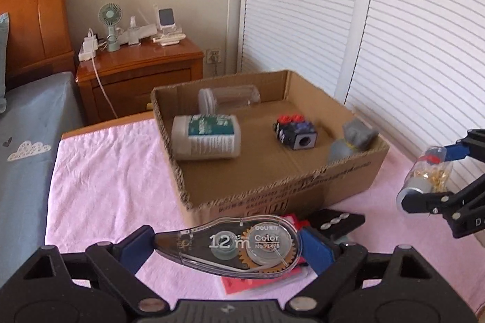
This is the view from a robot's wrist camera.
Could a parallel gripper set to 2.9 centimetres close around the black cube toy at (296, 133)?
no
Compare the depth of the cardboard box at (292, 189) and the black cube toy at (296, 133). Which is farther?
black cube toy
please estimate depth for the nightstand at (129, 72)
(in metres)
0.808
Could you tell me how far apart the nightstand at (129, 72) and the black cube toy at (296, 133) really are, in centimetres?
70.3
